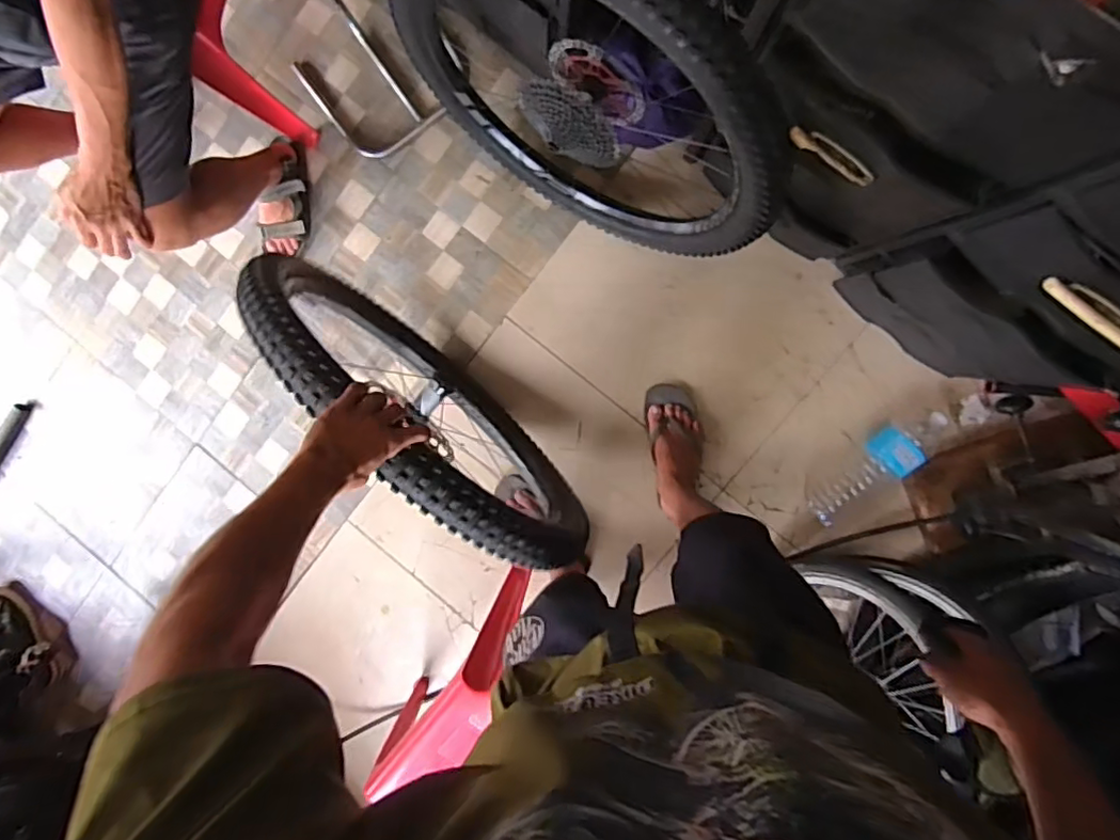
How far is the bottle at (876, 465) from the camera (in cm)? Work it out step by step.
Opposite edges: (808, 505), (946, 419)
True span ≈ 32.6 cm
Span in the image = √((946 − 808)² + (505 − 419)²) = 163 px
Focal length ≈ 630 px
Depth = focal length × true span ÷ span in the image = 630 × 32.6 ÷ 163 = 126.0 cm
